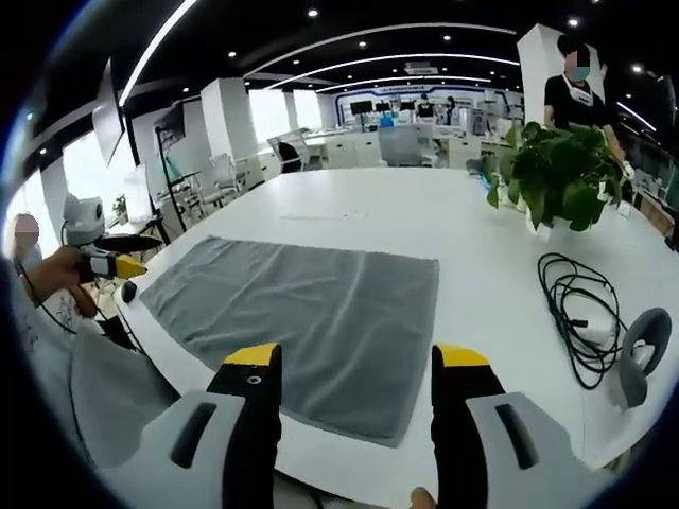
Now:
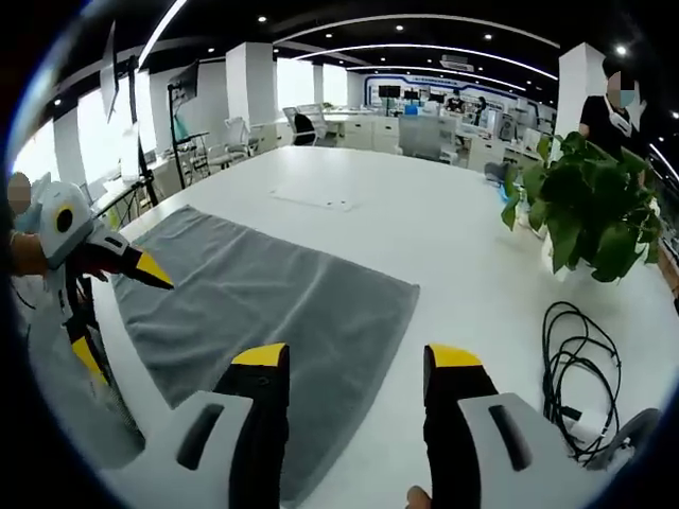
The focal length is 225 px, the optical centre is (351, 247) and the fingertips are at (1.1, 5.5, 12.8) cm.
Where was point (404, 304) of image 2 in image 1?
[430, 277]
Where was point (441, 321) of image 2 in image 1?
[461, 285]
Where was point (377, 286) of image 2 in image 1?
[406, 266]
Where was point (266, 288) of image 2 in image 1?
[321, 283]
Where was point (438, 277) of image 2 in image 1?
[449, 253]
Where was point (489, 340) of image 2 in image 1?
[500, 293]
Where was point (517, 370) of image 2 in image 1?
[527, 308]
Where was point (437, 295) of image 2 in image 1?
[453, 267]
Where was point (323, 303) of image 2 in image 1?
[372, 285]
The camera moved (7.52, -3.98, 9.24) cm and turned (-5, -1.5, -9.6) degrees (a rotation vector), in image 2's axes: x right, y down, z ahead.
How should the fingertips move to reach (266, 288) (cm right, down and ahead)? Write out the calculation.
Match in image 1: (321, 283)
Lens distortion: too large to triangulate
Depth ≈ 31.8 cm
Right of the camera ≈ -12.7 cm
Down from the camera ≈ 6.3 cm
From the fingertips = (right, down, depth) - fingertips = (-12.7, 6.3, 31.8) - (1.1, 5.5, 12.8) = (-13.8, 0.8, 19.0) cm
Between the fingers? no
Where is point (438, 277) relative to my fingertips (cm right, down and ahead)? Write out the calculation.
Match in image 1: (449, 253)
Lens distortion: small
With the camera's turn undone = (449, 253) rotated by (5, 1.5, 9.6) degrees = (455, 250)
Disparity in y = 250 - 277 = -27 px
Pixels from centre = 250 - 247 = 3 px
Depth = (focal length · move down - pixels from centre · move ahead) / disparity = (225 · (-3.98) - 3 · 9.24) / (-27) = (-895.5 - 27.72) / (-27) = -923.22 / (-27) = 34.2 cm
Right of the camera ≈ 14.2 cm
Down from the camera ≈ 4.9 cm
From the fingertips = (right, down, depth) - fingertips = (14.2, 4.9, 34.2) - (1.1, 5.5, 12.8) = (13.1, -0.6, 21.4) cm
Between the fingers? no
